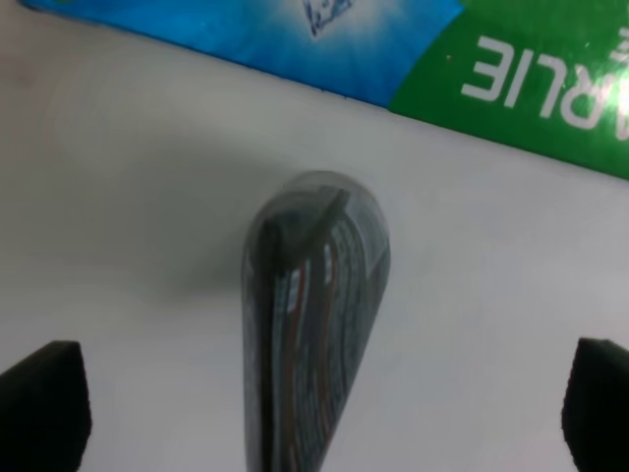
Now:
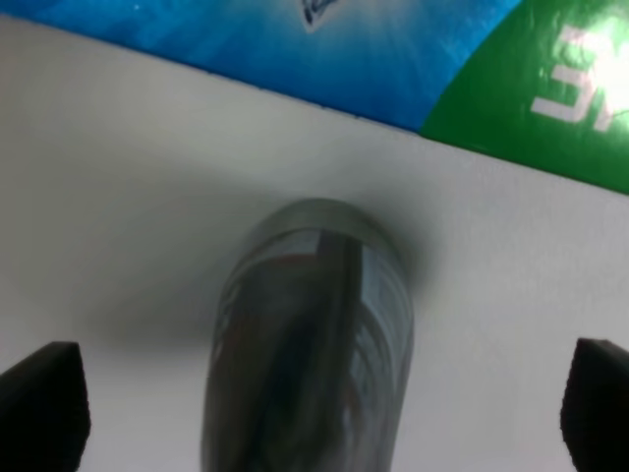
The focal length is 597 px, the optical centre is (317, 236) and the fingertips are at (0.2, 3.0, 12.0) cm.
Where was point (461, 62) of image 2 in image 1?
[415, 59]
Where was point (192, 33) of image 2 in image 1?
[237, 42]
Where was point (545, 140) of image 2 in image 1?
[471, 113]
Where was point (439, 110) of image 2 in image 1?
[401, 92]
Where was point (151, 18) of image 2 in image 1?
[212, 32]
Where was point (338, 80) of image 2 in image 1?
[333, 72]
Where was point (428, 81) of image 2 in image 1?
[393, 72]
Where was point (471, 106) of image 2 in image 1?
[422, 89]
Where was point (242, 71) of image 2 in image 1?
[269, 67]
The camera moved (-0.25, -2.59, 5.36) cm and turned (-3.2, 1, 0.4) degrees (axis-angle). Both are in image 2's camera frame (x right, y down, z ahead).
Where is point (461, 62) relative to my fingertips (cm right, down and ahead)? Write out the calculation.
In image 1: (415, 59)
Lens distortion: small
Without the rotation = (415, 59) rotated by (3.2, -1, -0.4) degrees = (405, 22)
Disparity in x = 405 - 461 = -56 px
Pixels from centre = 405 - 317 = 88 px
Depth = (focal length * move right - pixels from centre * move ahead) / disparity = (597 * (-0.25) - 88 * 5.36) / (-56) = (-149.25 - 471.68) / (-56) = -620.93 / (-56) = 11.1 cm
Right of the camera = (x - centre x) * depth / focal length = (461 - 317) * 11.1 / 597 = 2.7 cm
Down from the camera = (y - centre y) * depth / focal length = (62 - 236) * 11.1 / 597 = -3.2 cm
From the fingertips = (right, down, depth) - fingertips = (2.7, -3.2, 11.1) - (0.2, 3.0, 12.0) = (2.5, -6.2, -0.9) cm
Between the fingers? no
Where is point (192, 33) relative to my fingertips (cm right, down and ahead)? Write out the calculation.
In image 1: (237, 42)
Lens distortion: small
Without the rotation = (237, 42) rotated by (3.2, -1, -0.4) degrees = (223, 4)
Disparity in x = 223 - 192 = 31 px
Pixels from centre = 223 - 317 = -94 px
Depth = (focal length * move right - pixels from centre * move ahead) / disparity = (597 * (-0.25) - (-94) * 5.36) / 31 = (-149.25 - (-503.84)) / 31 = 354.59 / 31 = 11.4 cm
Right of the camera = (x - centre x) * depth / focal length = (192 - 317) * 11.4 / 597 = -2.4 cm
Down from the camera = (y - centre y) * depth / focal length = (33 - 236) * 11.4 / 597 = -3.9 cm
From the fingertips = (right, down, depth) - fingertips = (-2.4, -3.9, 11.4) - (0.2, 3.0, 12.0) = (-2.6, -6.9, -0.6) cm
Between the fingers? no
